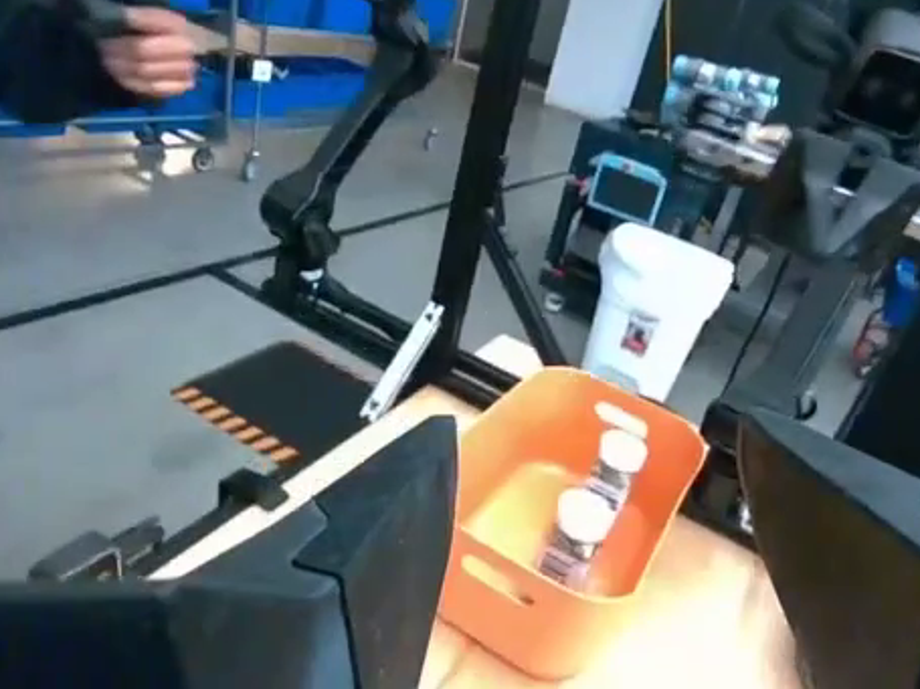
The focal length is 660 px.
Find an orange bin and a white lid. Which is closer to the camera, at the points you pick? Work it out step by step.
Orange bin: at (546, 625), depth: about 45.5 cm
White lid: at (587, 516), depth: about 51.1 cm
Comparison: 45.5 < 51.1
Answer: orange bin
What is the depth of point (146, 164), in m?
3.453
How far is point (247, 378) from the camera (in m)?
2.045
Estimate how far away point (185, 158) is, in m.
3.631
